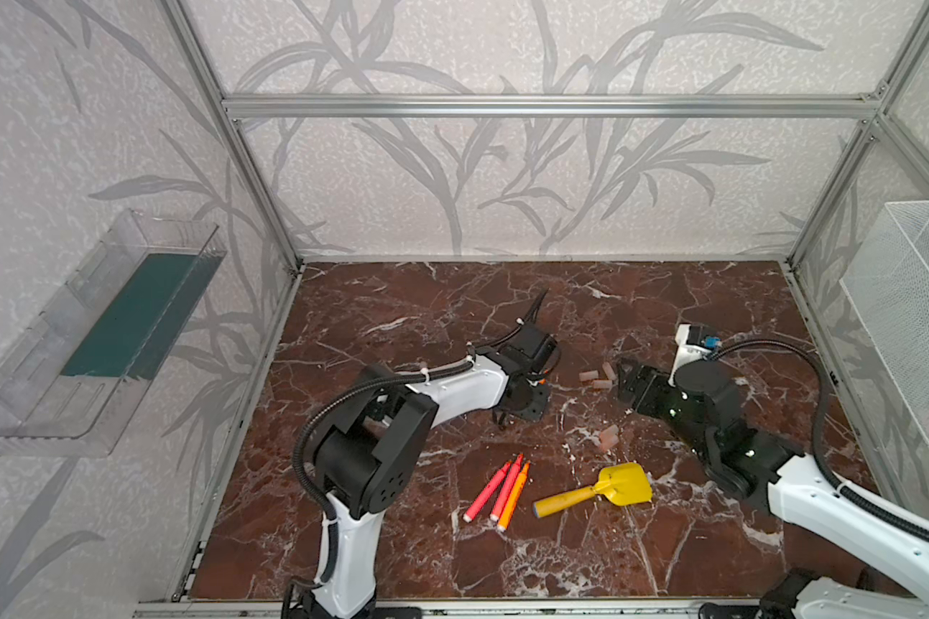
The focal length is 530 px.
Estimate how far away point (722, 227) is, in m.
1.23
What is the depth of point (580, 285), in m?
1.19
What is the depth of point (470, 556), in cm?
83.0
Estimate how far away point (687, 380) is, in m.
0.63
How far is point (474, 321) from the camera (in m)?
1.13
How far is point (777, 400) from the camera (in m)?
1.00
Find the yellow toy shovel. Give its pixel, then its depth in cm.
(625, 484), 89.8 cm
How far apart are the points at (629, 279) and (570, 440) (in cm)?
42.9
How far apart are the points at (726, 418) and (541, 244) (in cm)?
72.8
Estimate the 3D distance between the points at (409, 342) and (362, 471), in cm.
58.3
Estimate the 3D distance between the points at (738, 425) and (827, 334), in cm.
68.5
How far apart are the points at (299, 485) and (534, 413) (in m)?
0.44
